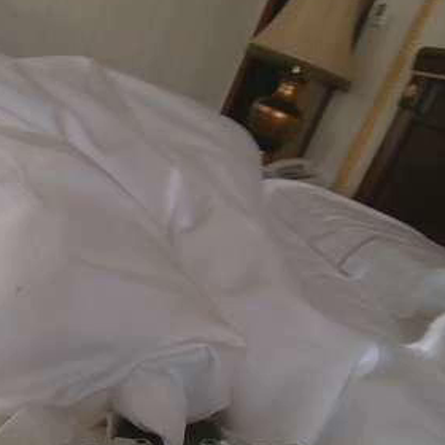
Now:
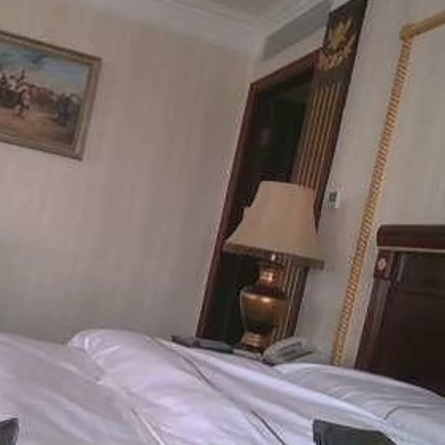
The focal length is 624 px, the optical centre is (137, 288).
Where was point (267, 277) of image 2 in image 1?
[286, 90]
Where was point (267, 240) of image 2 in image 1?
[295, 46]
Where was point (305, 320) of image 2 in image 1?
[318, 143]
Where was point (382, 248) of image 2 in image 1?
[416, 73]
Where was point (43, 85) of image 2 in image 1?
out of view
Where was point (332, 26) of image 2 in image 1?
out of view
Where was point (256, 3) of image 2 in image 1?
out of view
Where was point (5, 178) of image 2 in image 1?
out of view
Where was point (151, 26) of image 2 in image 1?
out of view
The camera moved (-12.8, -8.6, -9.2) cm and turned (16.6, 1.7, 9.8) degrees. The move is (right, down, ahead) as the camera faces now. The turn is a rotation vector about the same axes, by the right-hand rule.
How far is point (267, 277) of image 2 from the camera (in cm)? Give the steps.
Same point in image 1: (286, 90)
Lens distortion: small
Without the rotation = (286, 90) rotated by (-16.6, -1.7, -9.8) degrees = (241, 258)
Parallax in x = 241 - 267 = -26 px
Pixels from centre = 241 - 137 = 104 px
Depth = (focal length * move right - pixels from centre * move ahead) / parallax = (624 * (-12.8) - 104 * (-9.2)) / (-26) = (-7987.2 - (-956.8)) / (-26) = -7030.4 / (-26) = 270.4 cm
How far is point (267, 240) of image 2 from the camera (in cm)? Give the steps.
Same point in image 1: (295, 46)
Lens distortion: small
Without the rotation = (295, 46) rotated by (-16.6, -1.7, -9.8) degrees = (240, 218)
Parallax in x = 240 - 267 = -27 px
Pixels from centre = 240 - 137 = 103 px
Depth = (focal length * move right - pixels from centre * move ahead) / parallax = (624 * (-12.8) - 103 * (-9.2)) / (-27) = (-7987.2 - (-947.6)) / (-27) = -7039.6 / (-27) = 260.7 cm
